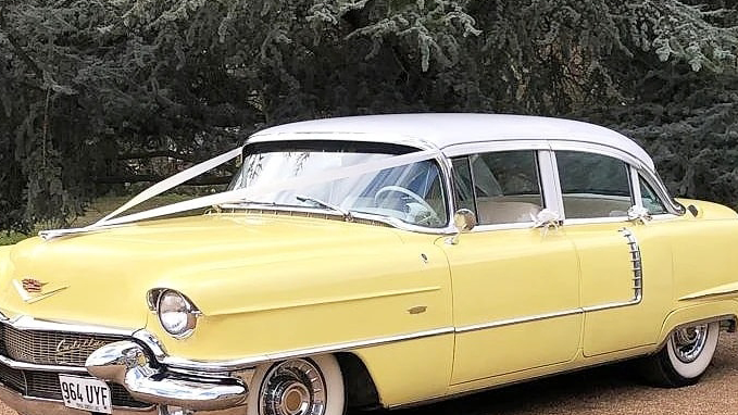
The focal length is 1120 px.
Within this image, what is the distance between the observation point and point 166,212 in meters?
6.17

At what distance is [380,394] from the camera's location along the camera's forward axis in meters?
5.35

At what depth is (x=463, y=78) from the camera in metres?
10.6

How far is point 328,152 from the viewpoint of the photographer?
6309 millimetres

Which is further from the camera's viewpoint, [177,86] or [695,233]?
[177,86]

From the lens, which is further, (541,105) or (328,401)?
(541,105)

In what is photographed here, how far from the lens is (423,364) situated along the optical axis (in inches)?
216

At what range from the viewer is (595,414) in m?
6.43

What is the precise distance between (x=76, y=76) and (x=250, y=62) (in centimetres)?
161

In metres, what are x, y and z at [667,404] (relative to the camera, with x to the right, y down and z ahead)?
(1.80, 1.19, 6.71)

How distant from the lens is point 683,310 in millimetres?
6951

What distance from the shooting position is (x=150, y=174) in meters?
13.0

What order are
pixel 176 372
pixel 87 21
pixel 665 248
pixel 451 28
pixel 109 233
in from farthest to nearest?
pixel 87 21 → pixel 451 28 → pixel 665 248 → pixel 109 233 → pixel 176 372

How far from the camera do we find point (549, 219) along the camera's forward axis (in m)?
6.28

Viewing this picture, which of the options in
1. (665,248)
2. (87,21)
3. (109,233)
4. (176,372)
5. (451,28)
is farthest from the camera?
(87,21)

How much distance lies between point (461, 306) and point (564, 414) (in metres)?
1.24

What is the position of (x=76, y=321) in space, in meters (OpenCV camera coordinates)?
(-1.31, 0.51, 5.04)

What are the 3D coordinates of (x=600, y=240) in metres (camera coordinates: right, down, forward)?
(1.35, 0.19, 6.53)

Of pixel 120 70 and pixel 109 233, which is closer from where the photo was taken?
pixel 109 233

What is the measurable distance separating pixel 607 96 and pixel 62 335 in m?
7.92

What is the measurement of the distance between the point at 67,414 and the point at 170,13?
439 cm

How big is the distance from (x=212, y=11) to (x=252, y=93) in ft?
10.3

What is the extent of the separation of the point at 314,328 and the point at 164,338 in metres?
0.68
